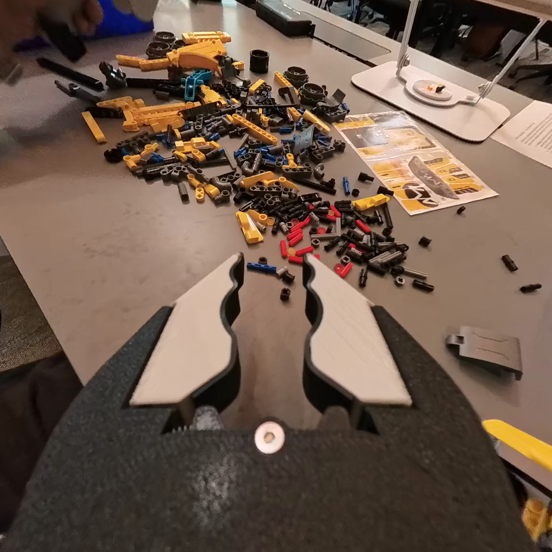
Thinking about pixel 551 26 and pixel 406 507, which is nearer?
pixel 406 507

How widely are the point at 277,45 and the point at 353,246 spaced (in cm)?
47.3

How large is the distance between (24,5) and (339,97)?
0.326 meters

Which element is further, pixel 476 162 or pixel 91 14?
pixel 476 162

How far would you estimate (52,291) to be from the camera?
174 millimetres

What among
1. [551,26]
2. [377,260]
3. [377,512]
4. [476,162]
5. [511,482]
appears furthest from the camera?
[551,26]

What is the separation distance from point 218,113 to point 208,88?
60mm

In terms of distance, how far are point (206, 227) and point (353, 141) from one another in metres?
0.228

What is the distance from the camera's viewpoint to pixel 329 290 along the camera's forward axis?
10.4 centimetres

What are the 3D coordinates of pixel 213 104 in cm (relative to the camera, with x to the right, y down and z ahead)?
(-7.5, -20.7, 30.5)

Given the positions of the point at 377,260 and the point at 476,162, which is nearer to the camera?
the point at 377,260

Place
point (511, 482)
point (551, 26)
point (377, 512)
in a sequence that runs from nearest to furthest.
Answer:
point (377, 512), point (511, 482), point (551, 26)

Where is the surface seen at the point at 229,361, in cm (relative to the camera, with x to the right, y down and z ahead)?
(-1.3, 2.5, 7.2)

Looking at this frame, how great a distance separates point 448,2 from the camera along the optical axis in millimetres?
1310

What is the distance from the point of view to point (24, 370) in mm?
247

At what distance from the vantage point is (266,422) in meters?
0.145

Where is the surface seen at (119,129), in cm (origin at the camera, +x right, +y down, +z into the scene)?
(-17.4, -16.3, 28.1)

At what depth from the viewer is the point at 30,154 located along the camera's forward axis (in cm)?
24.4

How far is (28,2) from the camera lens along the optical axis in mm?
216

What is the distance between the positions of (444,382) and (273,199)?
0.675ft

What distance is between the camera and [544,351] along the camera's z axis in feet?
0.614

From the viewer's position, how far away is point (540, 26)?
282 millimetres

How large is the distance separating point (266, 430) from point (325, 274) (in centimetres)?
7.3
